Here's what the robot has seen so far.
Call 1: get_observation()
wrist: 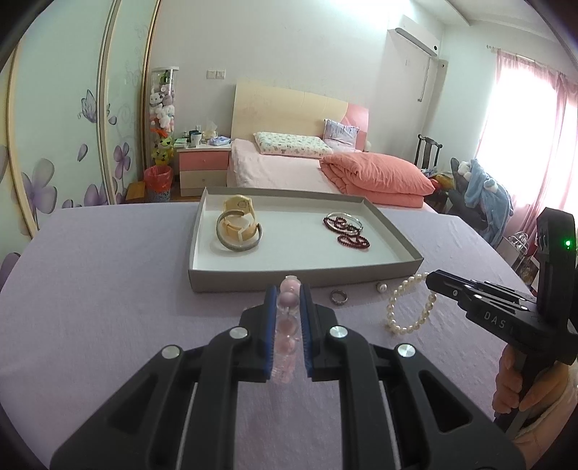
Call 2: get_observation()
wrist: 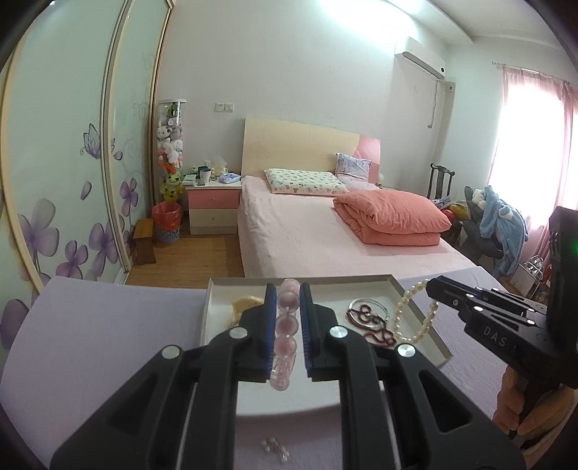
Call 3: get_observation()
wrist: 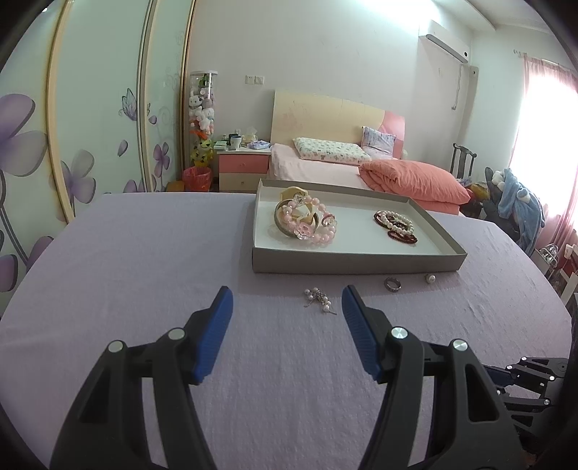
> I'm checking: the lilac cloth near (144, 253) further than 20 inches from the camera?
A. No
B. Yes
A
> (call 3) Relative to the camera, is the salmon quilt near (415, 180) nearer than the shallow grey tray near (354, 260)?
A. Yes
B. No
B
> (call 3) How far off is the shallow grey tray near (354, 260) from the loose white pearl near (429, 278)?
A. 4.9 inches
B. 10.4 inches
A
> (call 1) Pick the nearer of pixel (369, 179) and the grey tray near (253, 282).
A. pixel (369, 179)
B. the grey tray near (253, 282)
B
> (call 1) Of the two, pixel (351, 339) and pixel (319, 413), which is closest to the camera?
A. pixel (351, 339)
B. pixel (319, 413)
A
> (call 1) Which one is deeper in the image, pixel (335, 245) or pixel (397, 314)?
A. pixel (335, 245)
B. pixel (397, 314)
A
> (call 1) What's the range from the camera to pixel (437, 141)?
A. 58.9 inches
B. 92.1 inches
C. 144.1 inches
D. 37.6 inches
B
